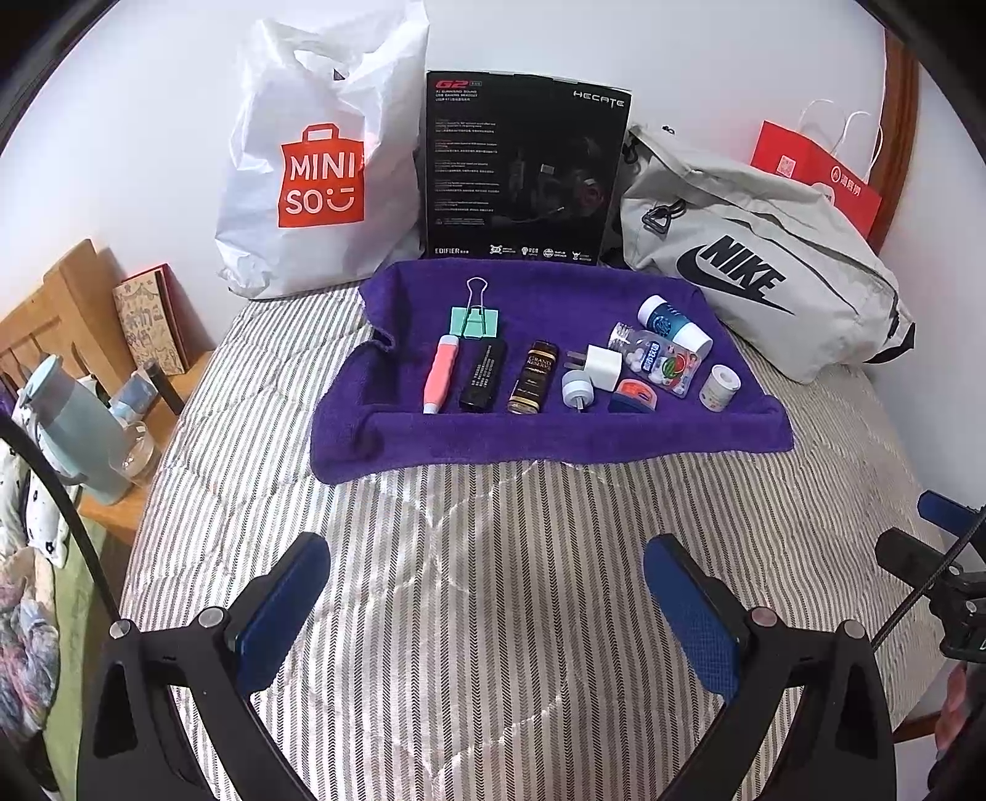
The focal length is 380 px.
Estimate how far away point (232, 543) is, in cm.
20.7
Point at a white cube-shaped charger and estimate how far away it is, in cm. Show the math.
Location: (601, 364)
Opposite edges: (568, 360), (620, 373)
Size in pixels = √((620 - 568)² + (373 - 360)²) = 54 px
Actual size ≈ 4.3 cm
Distance from the camera = focal length · actual size / size in pixels = 380 · 4.3 / 54 = 30.3 cm
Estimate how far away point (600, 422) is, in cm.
23.5
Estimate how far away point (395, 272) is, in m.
0.34
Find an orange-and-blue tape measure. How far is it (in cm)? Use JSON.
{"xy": [635, 394], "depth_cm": 27.0}
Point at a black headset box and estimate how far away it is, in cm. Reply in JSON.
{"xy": [521, 169], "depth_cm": 33.3}
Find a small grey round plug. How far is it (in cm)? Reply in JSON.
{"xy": [576, 389], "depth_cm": 26.9}
